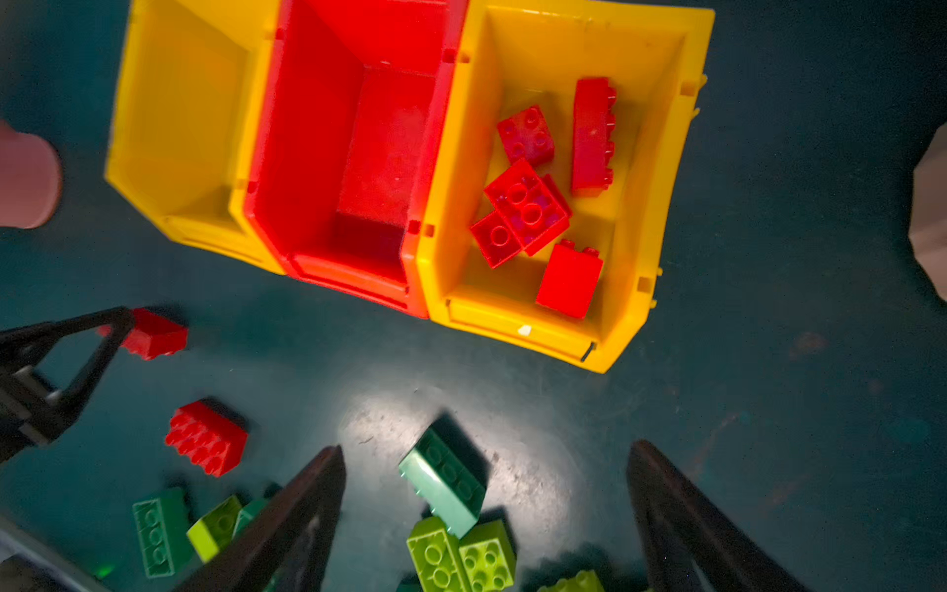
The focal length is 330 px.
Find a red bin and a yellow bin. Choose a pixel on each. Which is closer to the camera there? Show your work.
Red bin: at (363, 56), depth ≈ 25.1 cm
Yellow bin: at (534, 46), depth ≈ 19.2 cm
Compare the depths: 19.2 < 25.1
Closer: yellow bin
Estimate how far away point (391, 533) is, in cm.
27.6
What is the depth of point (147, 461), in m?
0.33
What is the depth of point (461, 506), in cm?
22.7
